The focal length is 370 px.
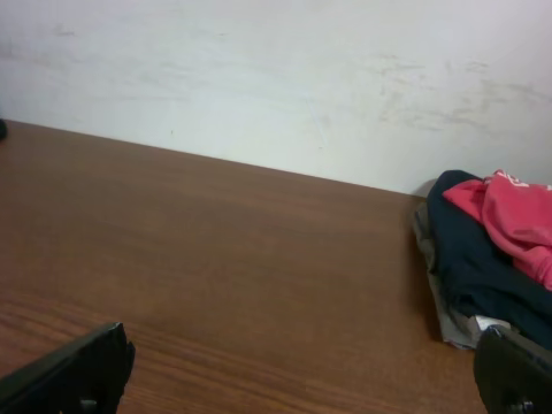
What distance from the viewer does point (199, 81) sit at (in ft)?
2.016

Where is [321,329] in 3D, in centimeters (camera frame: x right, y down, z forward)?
(4.1, 11.0, 33.4)

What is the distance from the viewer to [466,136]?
541mm

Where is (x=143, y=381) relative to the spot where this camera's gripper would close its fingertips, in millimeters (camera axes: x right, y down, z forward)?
(-103, 92, 184)

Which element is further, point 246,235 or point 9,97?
point 9,97

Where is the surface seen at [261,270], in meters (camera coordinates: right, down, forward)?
(-0.015, 0.068, 0.401)

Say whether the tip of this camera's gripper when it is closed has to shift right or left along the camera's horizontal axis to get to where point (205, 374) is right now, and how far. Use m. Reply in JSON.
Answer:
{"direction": "left", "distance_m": 0.060}

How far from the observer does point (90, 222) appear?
0.458 meters

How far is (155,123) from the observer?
67.1cm

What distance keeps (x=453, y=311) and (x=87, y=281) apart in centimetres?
33.6

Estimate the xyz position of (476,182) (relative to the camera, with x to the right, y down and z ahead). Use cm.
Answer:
(25.7, -3.2, 45.9)

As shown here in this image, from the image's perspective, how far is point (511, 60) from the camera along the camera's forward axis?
1.580ft

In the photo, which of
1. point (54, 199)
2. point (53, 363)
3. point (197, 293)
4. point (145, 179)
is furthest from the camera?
point (145, 179)

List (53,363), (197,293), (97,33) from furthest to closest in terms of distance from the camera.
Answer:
(97,33), (197,293), (53,363)

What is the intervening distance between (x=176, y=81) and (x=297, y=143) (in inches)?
8.78

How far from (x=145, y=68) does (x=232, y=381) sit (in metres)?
0.531

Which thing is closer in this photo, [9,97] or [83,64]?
[83,64]

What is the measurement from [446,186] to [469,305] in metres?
0.234

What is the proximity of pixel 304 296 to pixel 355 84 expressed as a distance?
340 mm

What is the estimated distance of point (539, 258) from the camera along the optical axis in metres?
0.315

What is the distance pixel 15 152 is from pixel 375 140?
57.1 cm

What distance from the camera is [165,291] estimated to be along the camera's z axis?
0.363 meters

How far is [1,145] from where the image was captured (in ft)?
2.086

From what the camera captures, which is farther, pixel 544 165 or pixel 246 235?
pixel 544 165

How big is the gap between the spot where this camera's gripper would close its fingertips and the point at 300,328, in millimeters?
251

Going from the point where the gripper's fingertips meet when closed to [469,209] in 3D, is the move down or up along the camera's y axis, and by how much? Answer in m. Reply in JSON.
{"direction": "up", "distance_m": 0.031}

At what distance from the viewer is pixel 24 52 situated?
0.674 metres
